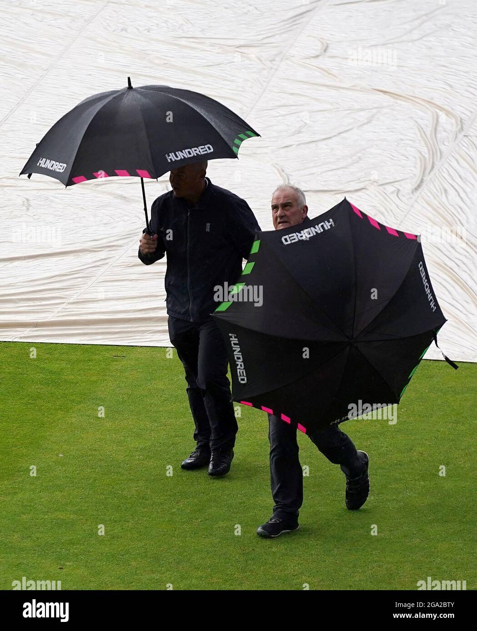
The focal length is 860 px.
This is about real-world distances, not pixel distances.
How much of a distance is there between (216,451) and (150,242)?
120cm

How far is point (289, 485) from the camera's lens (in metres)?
4.01

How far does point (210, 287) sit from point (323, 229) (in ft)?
3.26

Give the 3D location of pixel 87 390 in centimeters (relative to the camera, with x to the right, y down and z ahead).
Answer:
(-101, 50, 577)

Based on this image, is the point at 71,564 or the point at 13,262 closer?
the point at 71,564

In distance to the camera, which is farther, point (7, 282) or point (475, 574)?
point (7, 282)

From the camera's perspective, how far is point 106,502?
4.38 m

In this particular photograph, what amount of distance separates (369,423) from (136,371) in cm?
176

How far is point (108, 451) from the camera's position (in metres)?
4.96

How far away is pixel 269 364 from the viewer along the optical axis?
138 inches

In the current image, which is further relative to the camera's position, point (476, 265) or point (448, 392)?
point (476, 265)

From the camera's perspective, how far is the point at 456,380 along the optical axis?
5867mm

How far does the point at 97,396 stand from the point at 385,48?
24.8 ft

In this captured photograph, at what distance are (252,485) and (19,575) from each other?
136cm

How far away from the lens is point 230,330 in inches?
139

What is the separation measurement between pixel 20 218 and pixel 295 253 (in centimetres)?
572

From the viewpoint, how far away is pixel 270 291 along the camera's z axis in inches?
139

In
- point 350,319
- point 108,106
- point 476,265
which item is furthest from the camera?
point 476,265

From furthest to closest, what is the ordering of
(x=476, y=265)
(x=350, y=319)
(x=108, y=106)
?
1. (x=476, y=265)
2. (x=108, y=106)
3. (x=350, y=319)

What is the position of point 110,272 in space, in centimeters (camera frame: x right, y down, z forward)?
(-116, -40, 785)

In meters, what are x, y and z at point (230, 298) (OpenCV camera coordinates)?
(-0.03, -0.07, 3.57)

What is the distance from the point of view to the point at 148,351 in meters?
6.50

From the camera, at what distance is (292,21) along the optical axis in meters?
11.9
